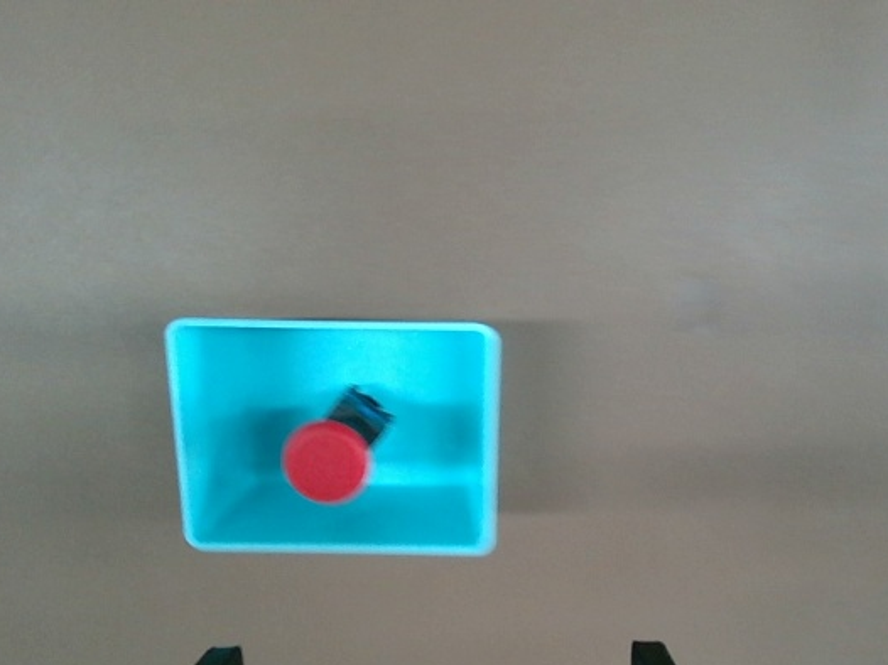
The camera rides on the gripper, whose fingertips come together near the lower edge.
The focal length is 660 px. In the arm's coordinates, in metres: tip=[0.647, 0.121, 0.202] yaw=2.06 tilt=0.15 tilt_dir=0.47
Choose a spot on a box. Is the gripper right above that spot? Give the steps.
Box: pixel (488, 437)
Spot straight below the gripper: (465, 436)
Offset right in the picture ≈ 0.013 m
Offset up in the picture ≈ 0.014 m
Picture right, in the arm's axes = (cos(yaw), sin(yaw)) = (cos(2.06), sin(2.06)) = (-0.470, 0.883)
Picture up, in the arm's axes = (-sin(yaw), cos(yaw)) = (-0.883, -0.470)
Move = offset right * picture right + offset up * picture up = 0.013 * (-0.470, 0.883) + 0.014 * (-0.883, -0.470) = (-0.018, 0.005) m
New position = tip + move = (0.647, 0.121) + (-0.018, 0.005) = (0.629, 0.126) m
Distance to move = sqrt((-0.018)^2 + 0.005^2) = 0.019 m
Lined up (within 0.02 m)? 0.019 < 0.02, so yes
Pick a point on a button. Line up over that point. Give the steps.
Button: pixel (330, 461)
Spot straight below the gripper: (465, 436)
Offset right in the picture ≈ -0.056 m
Offset up in the picture ≈ 0.012 m (as if seen from straight overhead; perspective puts the point's pixel below the landing spot)
Picture right, in the arm's axes = (cos(yaw), sin(yaw)) = (cos(2.06), sin(2.06)) = (-0.470, 0.883)
Picture up, in the arm's axes = (-sin(yaw), cos(yaw)) = (-0.883, -0.470)
Move = offset right * picture right + offset up * picture up = -0.056 * (-0.470, 0.883) + 0.012 * (-0.883, -0.470) = (0.016, -0.055) m
New position = tip + move = (0.647, 0.121) + (0.016, -0.055) = (0.663, 0.066) m
Distance to move = sqrt(0.016^2 + (-0.055)^2) = 0.057 m
Lined up before moving (within 0.02 m)? 0.057 >= 0.02, so no
